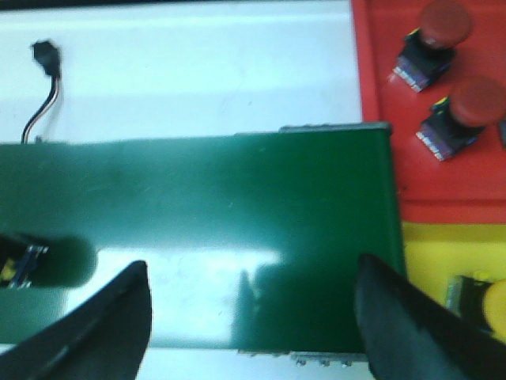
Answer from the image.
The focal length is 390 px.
Which of the yellow button located at (494, 301) and the red-capped button located at (445, 20) is the more distant one from the gripper's fingertips?
Answer:
the red-capped button
Would 100 millimeters of travel straight ahead put the fingertips further forward than the red tray located at (461, 189)? True or false?
Answer:
false
To line the gripper up with the red tray located at (461, 189) along the image's horizontal axis, should it move left or right?
Answer:
right
Down or up in the picture: which way must the red-capped button located at (445, 20) go to end up at the red tray located at (461, 189)?
Answer:
down
